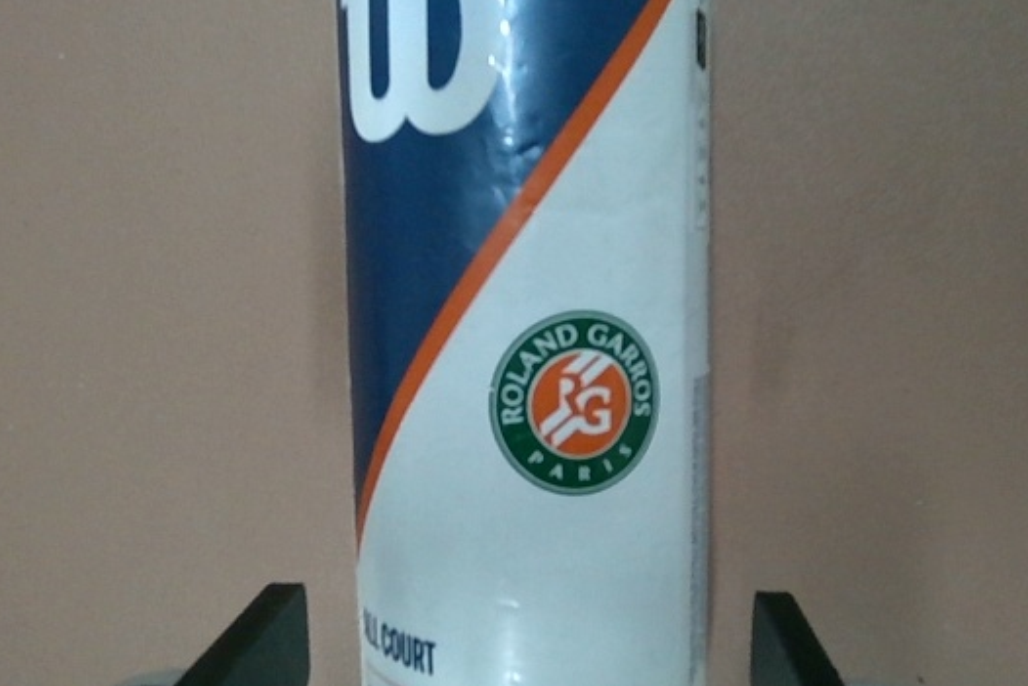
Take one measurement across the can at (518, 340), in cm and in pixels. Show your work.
Actual size: about 6.5 cm
Endpoints: (350, 340), (706, 340)
Apparent size = 706 - 350 = 356 px
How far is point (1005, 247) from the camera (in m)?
0.189
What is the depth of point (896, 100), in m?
0.187
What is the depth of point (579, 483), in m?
0.128
